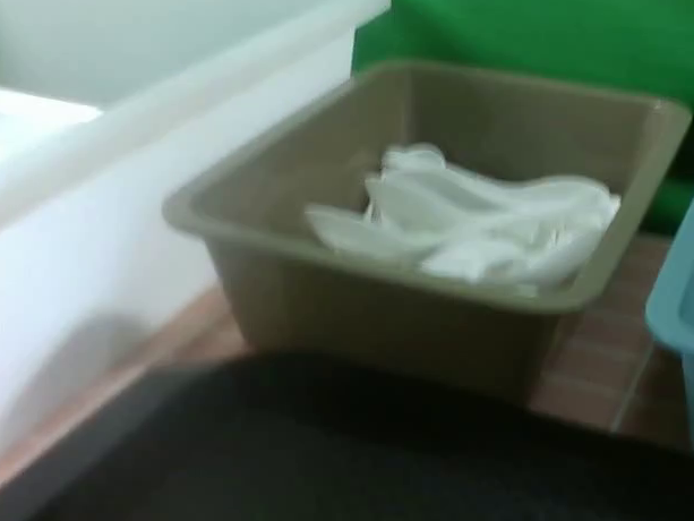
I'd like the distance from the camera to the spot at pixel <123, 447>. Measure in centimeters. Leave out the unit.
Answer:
47
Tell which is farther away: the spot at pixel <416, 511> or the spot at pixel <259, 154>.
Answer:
spot at pixel <259, 154>
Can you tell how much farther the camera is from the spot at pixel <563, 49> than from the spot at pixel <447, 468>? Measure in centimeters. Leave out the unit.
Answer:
21
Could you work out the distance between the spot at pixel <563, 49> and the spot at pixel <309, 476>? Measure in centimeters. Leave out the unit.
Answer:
36
